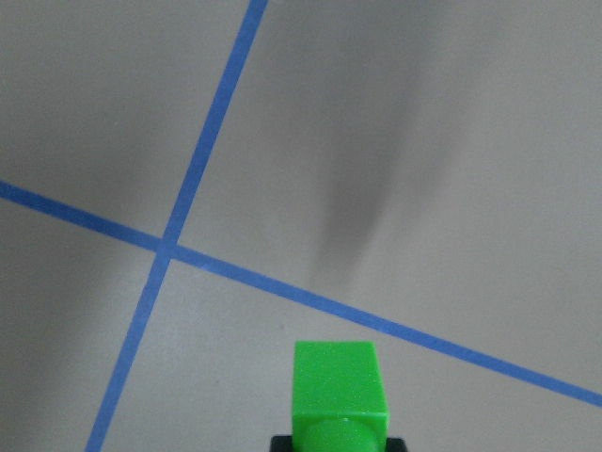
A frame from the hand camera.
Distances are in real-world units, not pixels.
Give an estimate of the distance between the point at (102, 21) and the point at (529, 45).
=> Roughly 27 cm.
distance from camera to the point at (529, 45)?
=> Roughly 29 cm.
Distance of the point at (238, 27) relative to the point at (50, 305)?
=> Roughly 21 cm.
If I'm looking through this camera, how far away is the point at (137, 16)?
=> Roughly 25 cm.
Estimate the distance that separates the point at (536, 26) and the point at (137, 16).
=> Roughly 25 cm.
